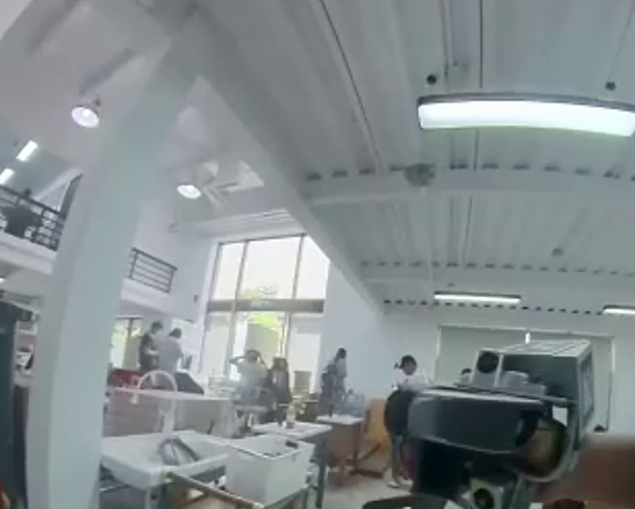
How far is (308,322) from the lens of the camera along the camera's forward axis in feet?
15.824

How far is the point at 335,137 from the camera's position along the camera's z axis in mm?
2284

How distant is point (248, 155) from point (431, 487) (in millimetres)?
2294

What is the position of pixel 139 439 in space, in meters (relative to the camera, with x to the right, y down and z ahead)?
(-0.837, 0.778, 1.137)

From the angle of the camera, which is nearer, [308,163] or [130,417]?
[130,417]

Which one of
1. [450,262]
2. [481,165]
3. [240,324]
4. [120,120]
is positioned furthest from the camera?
[240,324]

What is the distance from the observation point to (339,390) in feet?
14.038

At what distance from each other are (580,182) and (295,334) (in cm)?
411.7

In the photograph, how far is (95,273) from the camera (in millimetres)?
1009

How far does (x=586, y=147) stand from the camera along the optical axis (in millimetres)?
1754

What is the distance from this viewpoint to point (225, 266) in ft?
18.714

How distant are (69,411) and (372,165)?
241.6 centimetres

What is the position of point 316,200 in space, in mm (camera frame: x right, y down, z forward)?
(-10, -454, 2723)

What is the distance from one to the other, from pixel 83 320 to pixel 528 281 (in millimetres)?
4257

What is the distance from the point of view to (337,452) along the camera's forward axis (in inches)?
110.58

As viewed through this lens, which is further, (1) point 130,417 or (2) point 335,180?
(2) point 335,180

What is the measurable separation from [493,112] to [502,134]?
587 millimetres

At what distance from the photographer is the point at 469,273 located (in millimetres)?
3772

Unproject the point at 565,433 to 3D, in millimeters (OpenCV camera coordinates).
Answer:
(161, 103, 140)

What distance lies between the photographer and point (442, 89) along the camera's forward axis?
69.31 inches

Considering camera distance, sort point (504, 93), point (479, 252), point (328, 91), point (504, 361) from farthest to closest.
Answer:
point (479, 252), point (328, 91), point (504, 93), point (504, 361)

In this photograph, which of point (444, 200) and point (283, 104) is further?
point (444, 200)

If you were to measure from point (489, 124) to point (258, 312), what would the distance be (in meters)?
4.317
